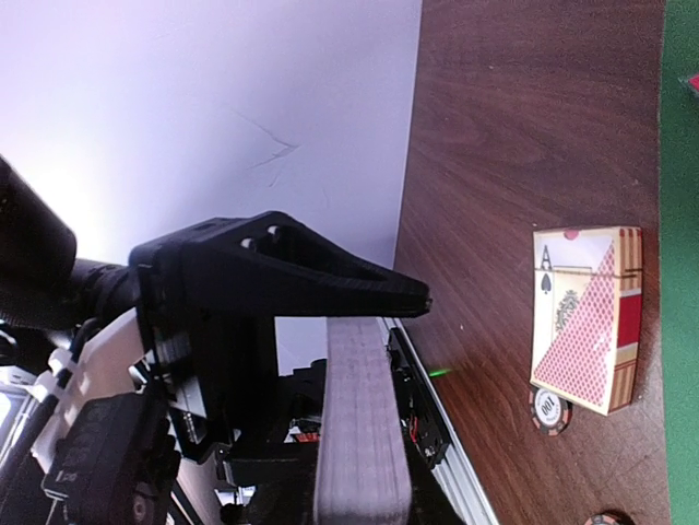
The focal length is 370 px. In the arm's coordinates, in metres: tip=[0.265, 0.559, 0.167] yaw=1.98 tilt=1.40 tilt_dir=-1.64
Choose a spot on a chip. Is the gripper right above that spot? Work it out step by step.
Chip: at (552, 412)
Going straight down, the gripper lands at: (360, 458)
Gap right in the picture ≈ -0.087 m (measured in the arm's xy plane; from this camera angle, the point appears right of the landing spot)
Gap up in the picture ≈ -0.039 m (measured in the arm's xy plane; from this camera angle, the point appears above the landing spot)
Picture right, in the arm's axes = (cos(yaw), sin(yaw)) = (cos(1.98), sin(1.98)) = (-0.398, 0.917)
Picture up, in the arm's axes = (-sin(yaw), cos(yaw)) = (-0.917, -0.398)
Move = gap right * picture right + gap up * picture up = -0.087 * (-0.398, 0.917) + (-0.039) * (-0.917, -0.398) = (0.070, -0.064) m
Target = tip + move = (0.265, 0.559) + (0.070, -0.064) = (0.335, 0.495) m
Length of the move = sqrt(0.070^2 + (-0.064)^2) = 0.095 m
Lined up (within 0.02 m)? 0.095 >= 0.02, so no
